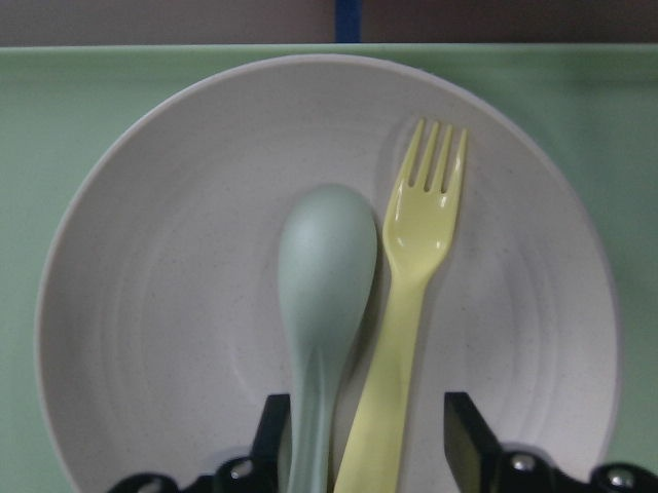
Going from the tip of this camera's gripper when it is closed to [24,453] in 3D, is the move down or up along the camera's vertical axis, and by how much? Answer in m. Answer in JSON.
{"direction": "down", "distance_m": 0.028}

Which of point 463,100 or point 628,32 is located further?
point 628,32

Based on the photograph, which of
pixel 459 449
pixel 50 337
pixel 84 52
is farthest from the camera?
pixel 84 52

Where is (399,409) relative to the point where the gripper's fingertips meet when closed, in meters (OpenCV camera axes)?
(0.013, 0.001, 0.014)

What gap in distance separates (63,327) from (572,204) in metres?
0.183

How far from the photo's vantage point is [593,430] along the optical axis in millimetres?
156

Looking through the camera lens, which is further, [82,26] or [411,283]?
[82,26]

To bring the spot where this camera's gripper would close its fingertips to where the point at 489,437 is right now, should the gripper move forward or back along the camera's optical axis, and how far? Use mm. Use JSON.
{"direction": "back", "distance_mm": 34}

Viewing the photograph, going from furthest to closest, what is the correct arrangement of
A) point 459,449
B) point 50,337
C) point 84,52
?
point 84,52 → point 50,337 → point 459,449

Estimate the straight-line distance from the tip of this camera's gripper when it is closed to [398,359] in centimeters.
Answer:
2.6

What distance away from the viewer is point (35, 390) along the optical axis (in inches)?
7.81

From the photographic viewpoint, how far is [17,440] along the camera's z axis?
0.198 meters

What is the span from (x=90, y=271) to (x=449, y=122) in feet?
0.468

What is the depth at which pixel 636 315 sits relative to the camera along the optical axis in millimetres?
178

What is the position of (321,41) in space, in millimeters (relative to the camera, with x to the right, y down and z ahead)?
(-4, -82, 190)

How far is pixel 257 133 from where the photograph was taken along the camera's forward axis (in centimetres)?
18.0

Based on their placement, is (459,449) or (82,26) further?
(82,26)

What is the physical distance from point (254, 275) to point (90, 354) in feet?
0.225

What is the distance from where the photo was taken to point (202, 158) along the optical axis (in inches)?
7.14

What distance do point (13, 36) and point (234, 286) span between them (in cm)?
14.3

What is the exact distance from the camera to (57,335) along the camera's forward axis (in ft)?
0.569

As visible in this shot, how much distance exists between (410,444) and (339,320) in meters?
0.057

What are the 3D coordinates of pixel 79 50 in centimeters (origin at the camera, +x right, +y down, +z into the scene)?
(-10.3, -8.2, 19.6)

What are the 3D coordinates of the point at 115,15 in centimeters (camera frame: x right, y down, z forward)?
(-8.9, -9.7, 19.7)

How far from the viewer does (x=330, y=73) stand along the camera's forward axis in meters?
0.165

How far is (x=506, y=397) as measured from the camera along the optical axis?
0.588ft

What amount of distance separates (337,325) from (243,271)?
4.4cm
